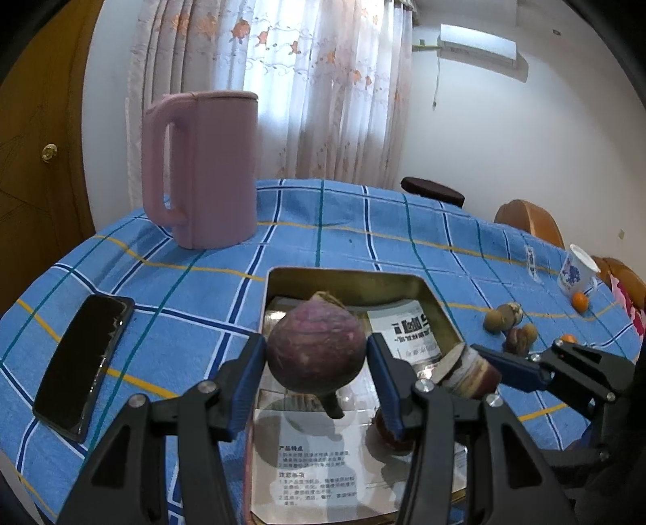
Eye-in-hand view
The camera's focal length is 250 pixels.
Guess how far the surface at <225, 416> is from the lens. Answer in cm. Roughly is fine. around 7 cm
Need depth of the surface at <361, 277> from the camera. Answer in cm. Roughly is fine. around 23 cm
Less than 60 cm between the lens and the surface at <244, 219>? Reply YES or NO. YES
which is nearer, the surface at <428, 217> or the surface at <516, 345> the surface at <516, 345>
Give me the direct distance from the surface at <225, 416> to the surface at <361, 277>. Answer in cm. Roughly is fine. around 19 cm
camera to the surface at <503, 201> distance pls
Answer in cm. Roughly is fine. around 189 cm
Can you tell how far the surface at <275, 252> is from the camera, in cm? Roughly is fine. around 32 cm
